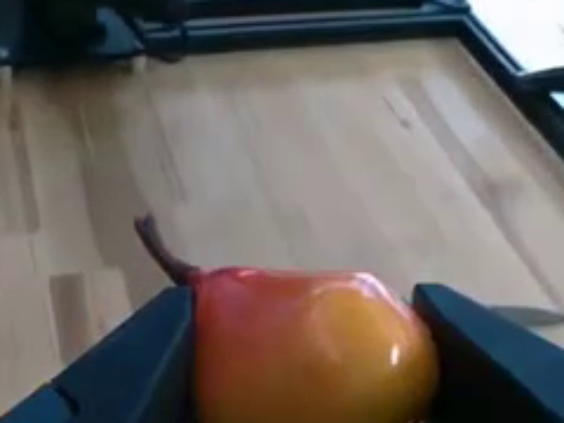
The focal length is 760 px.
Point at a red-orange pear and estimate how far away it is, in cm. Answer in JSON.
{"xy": [313, 356], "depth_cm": 8.5}
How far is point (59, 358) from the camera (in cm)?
42.1
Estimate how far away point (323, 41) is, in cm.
68.7
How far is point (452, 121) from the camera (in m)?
0.629
